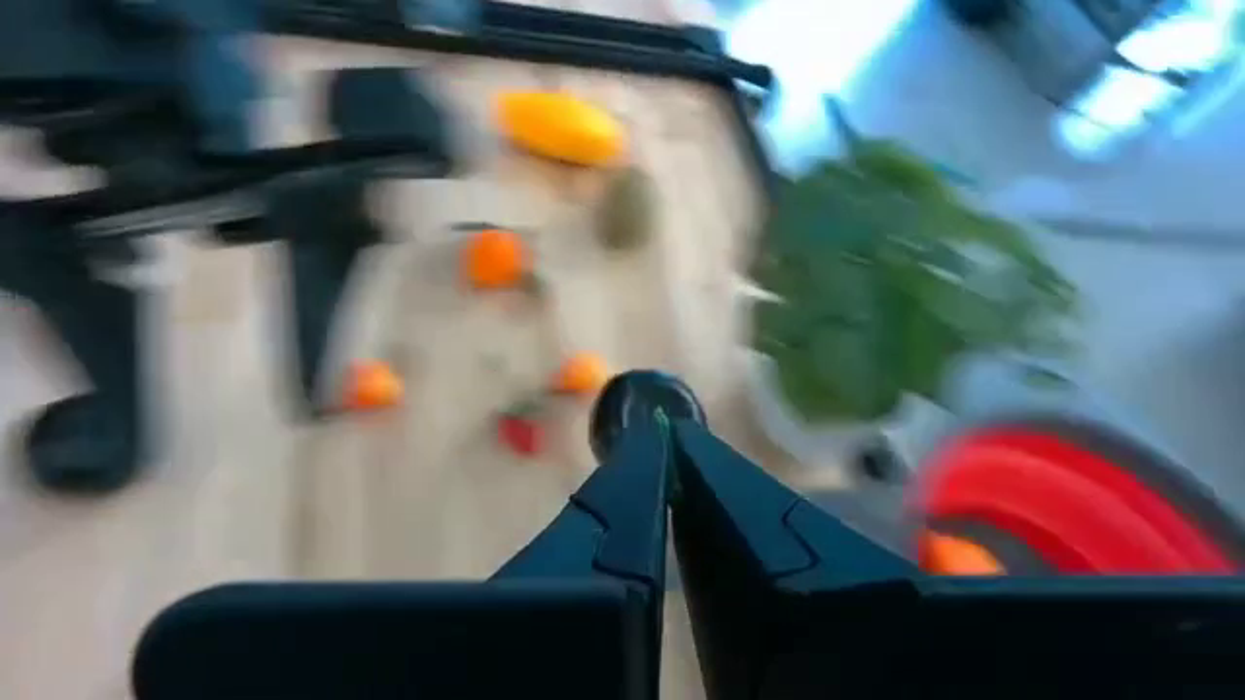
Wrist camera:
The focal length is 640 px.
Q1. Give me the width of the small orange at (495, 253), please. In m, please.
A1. Maybe 0.047 m.

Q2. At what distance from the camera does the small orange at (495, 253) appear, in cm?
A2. Close to 47.5 cm.

